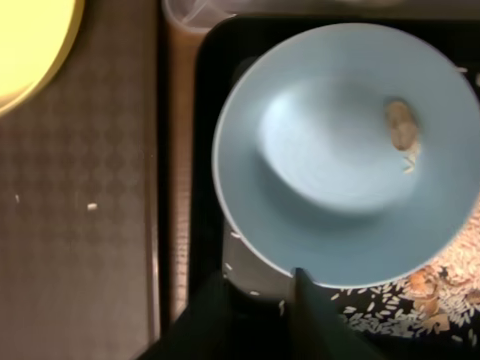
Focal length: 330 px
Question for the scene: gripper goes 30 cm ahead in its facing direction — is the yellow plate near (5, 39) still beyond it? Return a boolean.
False
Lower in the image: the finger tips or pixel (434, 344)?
Pixel (434, 344).
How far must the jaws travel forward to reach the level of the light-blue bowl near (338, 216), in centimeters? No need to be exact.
10 cm.
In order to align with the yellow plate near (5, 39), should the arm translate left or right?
Left.
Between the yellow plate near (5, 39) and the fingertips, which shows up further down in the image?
The fingertips.
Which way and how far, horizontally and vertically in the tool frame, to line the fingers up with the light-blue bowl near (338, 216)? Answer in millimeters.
51 mm right, then 30 mm down.
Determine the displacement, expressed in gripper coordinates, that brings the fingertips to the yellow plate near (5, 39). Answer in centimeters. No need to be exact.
16 cm left, then 7 cm up, then 15 cm forward.
